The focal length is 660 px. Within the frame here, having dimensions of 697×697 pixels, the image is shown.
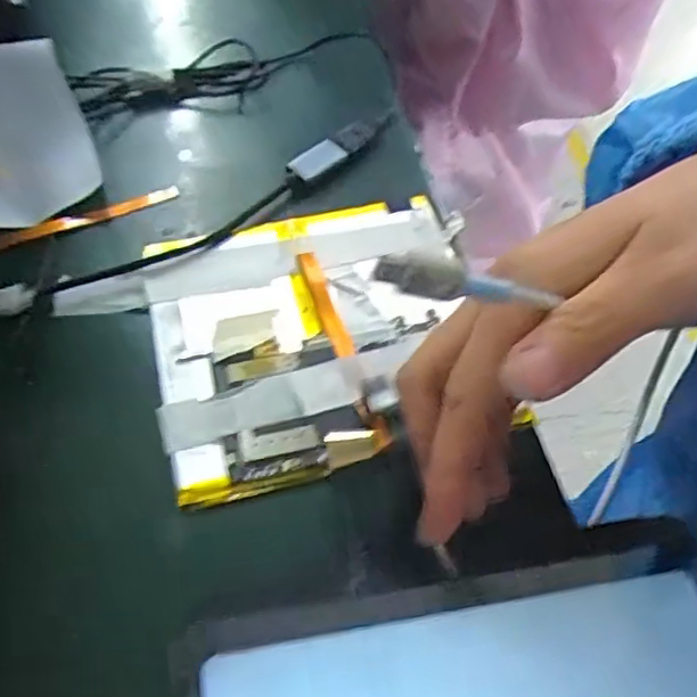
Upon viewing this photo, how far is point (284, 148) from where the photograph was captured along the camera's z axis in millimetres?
371

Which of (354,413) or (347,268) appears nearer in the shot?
(354,413)

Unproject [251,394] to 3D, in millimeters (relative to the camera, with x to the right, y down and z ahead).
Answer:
(-36, 17, 243)

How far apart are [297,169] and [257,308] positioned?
0.263ft

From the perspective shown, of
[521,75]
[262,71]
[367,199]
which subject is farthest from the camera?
[521,75]

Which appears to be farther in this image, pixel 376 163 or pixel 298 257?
pixel 376 163

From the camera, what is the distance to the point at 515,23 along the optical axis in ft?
1.61

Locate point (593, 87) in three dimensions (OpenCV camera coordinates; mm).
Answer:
(193, -205, 532)

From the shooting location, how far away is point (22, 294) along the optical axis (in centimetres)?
26.4

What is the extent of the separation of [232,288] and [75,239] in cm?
8.3

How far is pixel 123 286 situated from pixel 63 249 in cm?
4.6

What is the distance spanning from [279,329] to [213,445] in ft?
0.18

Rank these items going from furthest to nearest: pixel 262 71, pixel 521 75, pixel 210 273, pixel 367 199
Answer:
1. pixel 521 75
2. pixel 262 71
3. pixel 367 199
4. pixel 210 273

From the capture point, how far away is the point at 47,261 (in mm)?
299

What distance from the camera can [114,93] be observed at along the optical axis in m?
0.35

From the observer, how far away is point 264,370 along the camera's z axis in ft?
0.82

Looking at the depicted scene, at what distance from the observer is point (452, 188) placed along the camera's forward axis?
2.280ft

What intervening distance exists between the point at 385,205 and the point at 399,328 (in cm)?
7.2

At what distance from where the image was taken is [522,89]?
54.0 centimetres

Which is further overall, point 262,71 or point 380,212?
point 262,71

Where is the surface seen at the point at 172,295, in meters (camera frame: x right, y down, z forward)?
(-0.072, -0.022, 0.273)

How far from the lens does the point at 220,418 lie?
238mm

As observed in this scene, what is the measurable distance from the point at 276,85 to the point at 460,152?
340 mm
